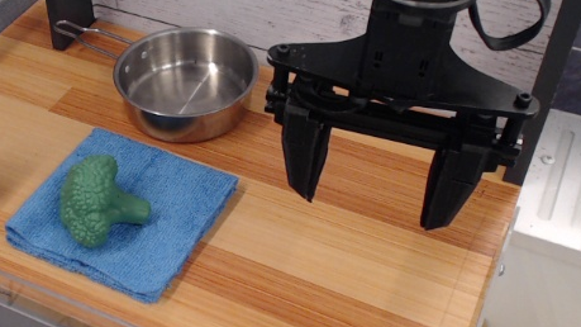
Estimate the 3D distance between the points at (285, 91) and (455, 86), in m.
0.07
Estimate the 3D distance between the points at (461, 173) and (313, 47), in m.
0.08
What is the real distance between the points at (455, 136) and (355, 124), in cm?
3.9
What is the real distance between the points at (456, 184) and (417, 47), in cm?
6.2
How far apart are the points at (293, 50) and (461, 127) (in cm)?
7.2
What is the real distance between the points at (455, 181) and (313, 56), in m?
0.07
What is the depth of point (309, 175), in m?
0.33
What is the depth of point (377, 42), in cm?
27.4
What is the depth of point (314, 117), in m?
0.30
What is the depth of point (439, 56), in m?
0.27
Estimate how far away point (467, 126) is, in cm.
29.5
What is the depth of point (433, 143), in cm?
30.4
